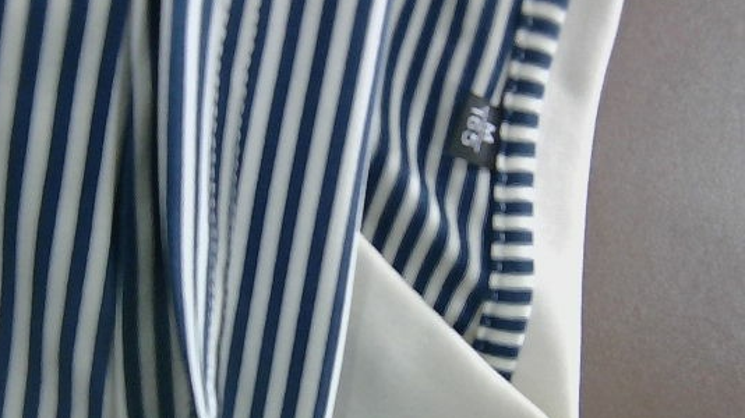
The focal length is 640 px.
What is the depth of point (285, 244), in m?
0.13
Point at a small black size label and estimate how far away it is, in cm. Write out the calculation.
Pixel: (476, 131)
Opposite edges: (470, 161), (483, 98)
Apparent span = sqrt((483 - 470)**2 + (161 - 98)**2) = 64 px
True span ~ 1.4 cm
Distance = focal length * true span / apparent span = 640 * 1.4 / 64 = 14.0 cm
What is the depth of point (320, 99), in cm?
12.3
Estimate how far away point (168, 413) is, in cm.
12.8
